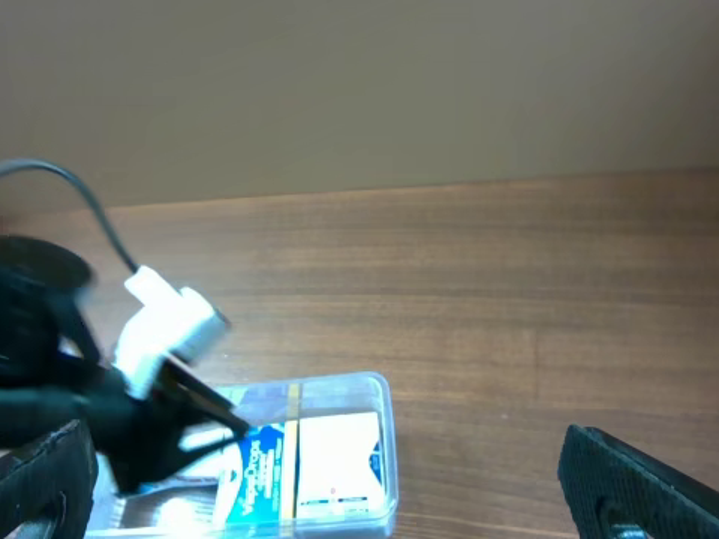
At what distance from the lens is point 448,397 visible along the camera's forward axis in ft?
1.761

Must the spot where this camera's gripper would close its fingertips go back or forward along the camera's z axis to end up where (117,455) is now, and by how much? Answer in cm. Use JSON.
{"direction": "forward", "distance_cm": 20.7}

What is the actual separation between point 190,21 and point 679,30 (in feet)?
2.009

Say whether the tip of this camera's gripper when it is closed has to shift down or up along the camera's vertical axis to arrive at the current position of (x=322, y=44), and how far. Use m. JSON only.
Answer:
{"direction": "up", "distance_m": 0.337}

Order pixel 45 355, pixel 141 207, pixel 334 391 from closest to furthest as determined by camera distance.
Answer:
pixel 45 355 < pixel 334 391 < pixel 141 207

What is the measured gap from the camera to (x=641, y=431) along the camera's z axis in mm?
478

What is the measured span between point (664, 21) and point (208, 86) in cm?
59.9

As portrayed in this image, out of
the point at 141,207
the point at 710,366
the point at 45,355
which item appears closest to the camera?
the point at 45,355

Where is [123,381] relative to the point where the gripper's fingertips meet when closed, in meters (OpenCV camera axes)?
(-0.150, 0.038, 0.214)

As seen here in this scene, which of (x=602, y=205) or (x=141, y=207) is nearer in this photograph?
(x=602, y=205)

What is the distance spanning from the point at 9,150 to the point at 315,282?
645 mm

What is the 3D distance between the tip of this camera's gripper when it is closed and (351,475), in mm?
357

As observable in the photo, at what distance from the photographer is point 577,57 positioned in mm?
623

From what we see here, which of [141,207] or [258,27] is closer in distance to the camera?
[258,27]

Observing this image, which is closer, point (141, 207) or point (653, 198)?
point (653, 198)

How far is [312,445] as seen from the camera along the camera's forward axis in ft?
1.461

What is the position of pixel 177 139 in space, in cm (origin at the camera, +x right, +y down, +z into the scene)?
(-30.3, -21.5, 79.4)

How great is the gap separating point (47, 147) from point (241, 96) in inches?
15.84

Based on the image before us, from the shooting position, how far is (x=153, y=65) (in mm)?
697

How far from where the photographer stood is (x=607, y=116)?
677 mm

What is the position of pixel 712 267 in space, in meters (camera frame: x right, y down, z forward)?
(0.425, -0.003, 0.599)

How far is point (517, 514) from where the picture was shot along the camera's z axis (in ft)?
1.462

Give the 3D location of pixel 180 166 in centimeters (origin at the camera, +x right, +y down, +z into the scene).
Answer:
(-31.4, -18.0, 83.8)

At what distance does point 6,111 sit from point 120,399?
751 mm

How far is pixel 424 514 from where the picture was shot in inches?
18.02

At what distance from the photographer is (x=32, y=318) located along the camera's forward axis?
24.7cm

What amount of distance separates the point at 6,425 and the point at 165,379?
94 mm
